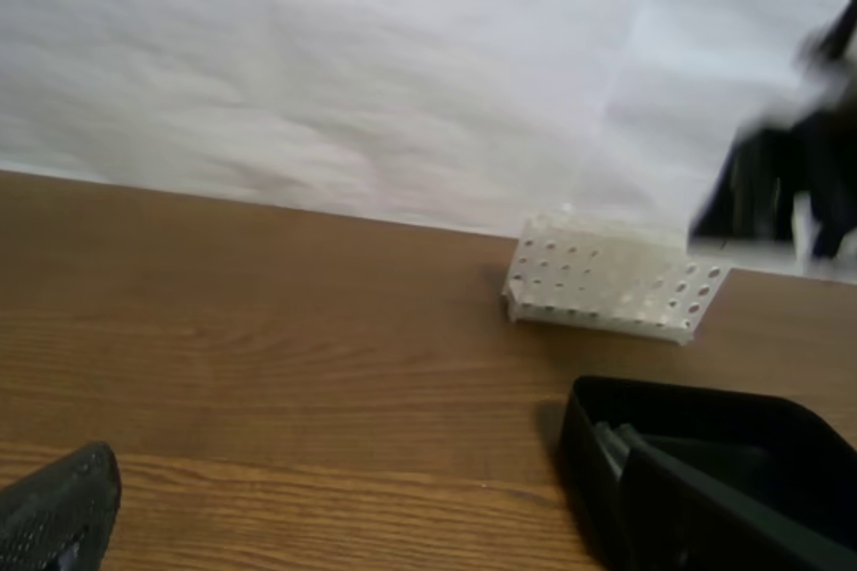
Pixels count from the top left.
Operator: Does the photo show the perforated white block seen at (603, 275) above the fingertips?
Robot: Yes.
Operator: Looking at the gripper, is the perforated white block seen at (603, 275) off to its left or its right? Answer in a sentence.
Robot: For the perforated white block seen at (603, 275), it's right.
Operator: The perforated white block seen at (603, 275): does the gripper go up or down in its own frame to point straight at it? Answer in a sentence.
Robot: In the tool frame, the vertical direction toward the perforated white block seen at (603, 275) is down.
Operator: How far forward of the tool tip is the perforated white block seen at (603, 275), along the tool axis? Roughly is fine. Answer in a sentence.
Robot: I'd say 0.36 m.
